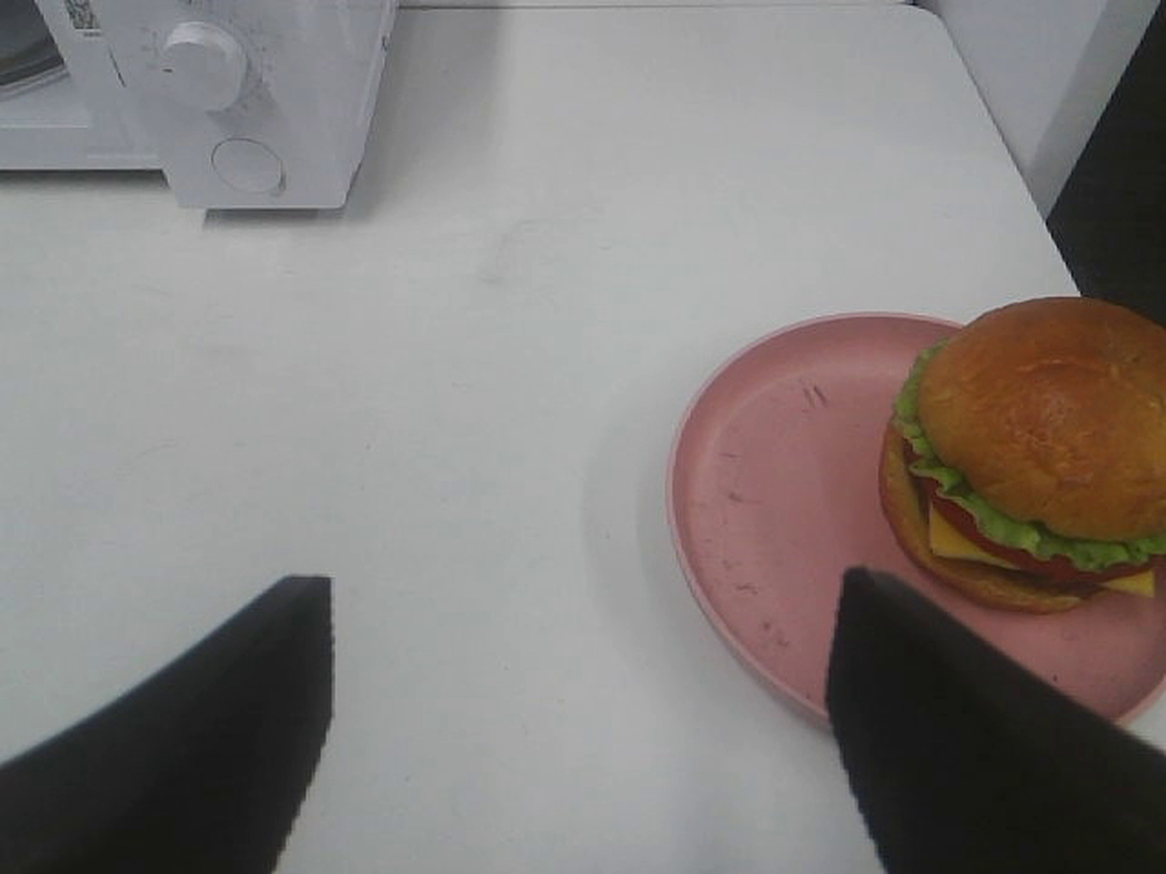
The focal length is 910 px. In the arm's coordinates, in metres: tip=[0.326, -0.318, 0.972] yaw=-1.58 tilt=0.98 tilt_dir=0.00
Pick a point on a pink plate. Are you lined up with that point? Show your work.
Pink plate: at (767, 492)
Going straight down, the gripper lands: below the image
Gap right in the image ~ 0.088 m
Gap up in the image ~ 0.158 m
Image right, in the arm's axes = (cos(yaw), sin(yaw)) = (cos(-1.58), sin(-1.58)) = (-0.009, -1.000)
Image up, in the arm's axes = (-sin(yaw), cos(yaw)) = (1.000, -0.009)
Move = gap right * image right + gap up * image up = 0.088 * (-0.009, -1.000) + 0.158 * (1.000, -0.009) = (0.157, -0.089) m
Goal = tip + move = (0.326, -0.318) + (0.157, -0.089) = (0.483, -0.407) m
Length of the move = sqrt(0.157**2 + (-0.089)**2) = 0.180 m
Lined up (within 0.02 m)? 0.180 >= 0.02, so no
